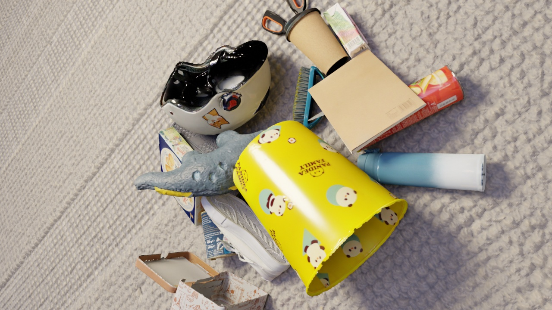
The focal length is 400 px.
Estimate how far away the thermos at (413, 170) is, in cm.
72.0
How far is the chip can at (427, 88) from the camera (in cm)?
73.6
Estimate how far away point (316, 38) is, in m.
0.81
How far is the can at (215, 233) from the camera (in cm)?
92.8
